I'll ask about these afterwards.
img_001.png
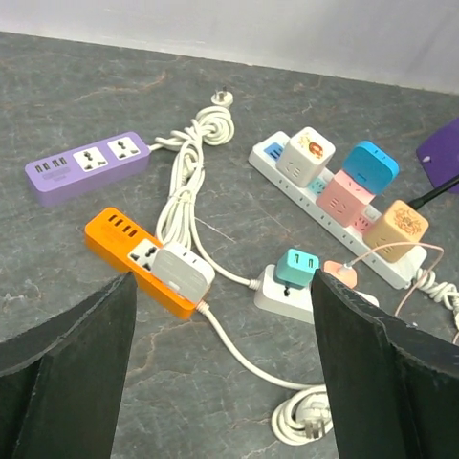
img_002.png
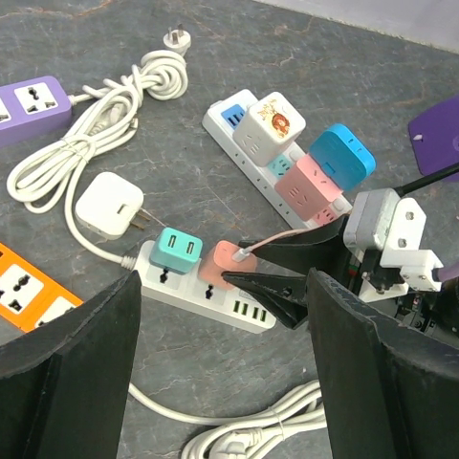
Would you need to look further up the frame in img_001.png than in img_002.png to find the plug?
No
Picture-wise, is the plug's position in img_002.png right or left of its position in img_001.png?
Left
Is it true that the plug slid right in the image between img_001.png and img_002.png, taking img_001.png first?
No
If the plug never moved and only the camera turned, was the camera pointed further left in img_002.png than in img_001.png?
No
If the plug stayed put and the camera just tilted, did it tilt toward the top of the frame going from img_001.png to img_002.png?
No
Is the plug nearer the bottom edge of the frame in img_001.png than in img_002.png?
Yes
